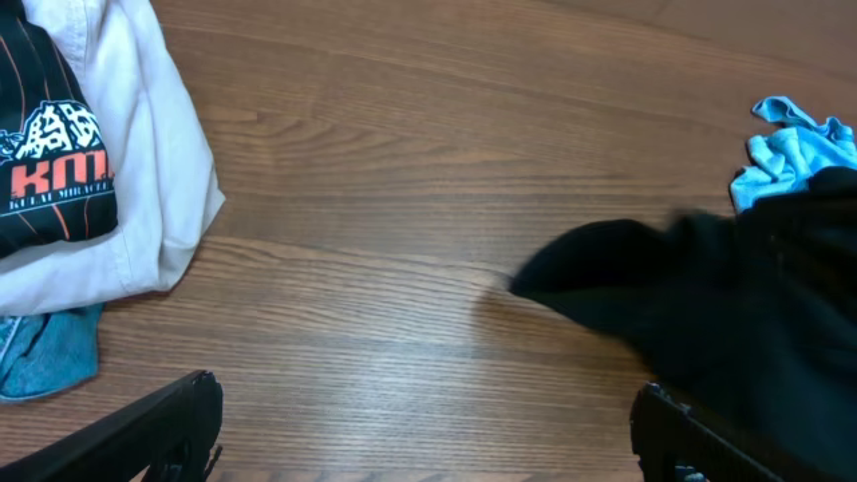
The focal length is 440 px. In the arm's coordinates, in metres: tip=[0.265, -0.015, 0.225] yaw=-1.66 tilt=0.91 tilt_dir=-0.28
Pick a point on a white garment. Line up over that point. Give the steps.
White garment: at (60, 275)
Where the gripper would land: (344, 425)
Gap right in the picture ≈ -0.175 m
Gap up in the picture ≈ 0.075 m
Picture right, in the arm's axes = (cos(yaw), sin(yaw)) = (cos(-1.66), sin(-1.66)) = (-0.089, -0.996)
Picture up, in the arm's axes = (-sin(yaw), cos(yaw)) = (0.996, -0.089)
Move = gap right · picture right + gap up · picture up = -0.175 · (-0.089, -0.996) + 0.075 · (0.996, -0.089) = (0.090, 0.168) m
Target = tip + move = (0.265, -0.015) + (0.090, 0.168) = (0.355, 0.153) m
Length of the move = √(0.090² + 0.168²) = 0.191 m
Already lined up (within 0.02 m)? 0.191 ≥ 0.02, so no
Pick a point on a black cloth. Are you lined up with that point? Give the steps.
Black cloth: at (58, 198)
Where the gripper would land: (344, 425)
Gap right in the picture ≈ -0.168 m
Gap up in the picture ≈ 0.104 m
Picture right, in the arm's axes = (cos(yaw), sin(yaw)) = (cos(-1.66), sin(-1.66)) = (-0.089, -0.996)
Picture up, in the arm's axes = (-sin(yaw), cos(yaw)) = (0.996, -0.089)
Move = gap right · picture right + gap up · picture up = -0.168 · (-0.089, -0.996) + 0.104 · (0.996, -0.089) = (0.119, 0.158) m
Target = tip + move = (0.265, -0.015) + (0.119, 0.158) = (0.384, 0.143) m
Length of the move = √(0.119² + 0.158²) = 0.198 m
Lined up (within 0.02 m)? 0.198 ≥ 0.02, so no
